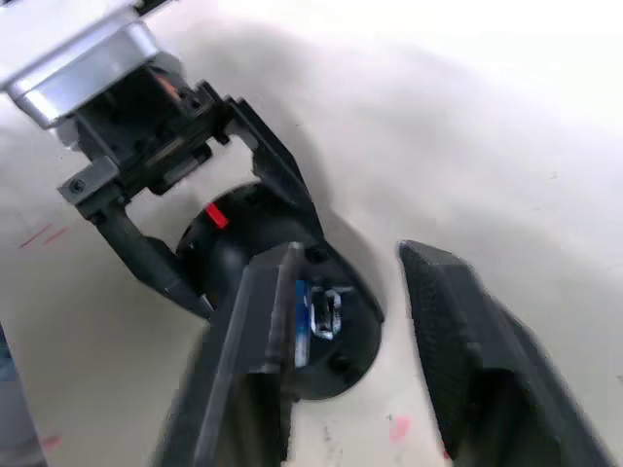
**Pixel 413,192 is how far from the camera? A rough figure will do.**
~20 centimeters.

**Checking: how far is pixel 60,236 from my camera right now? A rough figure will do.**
~24 centimeters.

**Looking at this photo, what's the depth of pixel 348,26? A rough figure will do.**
~27 centimeters.

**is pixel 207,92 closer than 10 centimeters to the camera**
No.

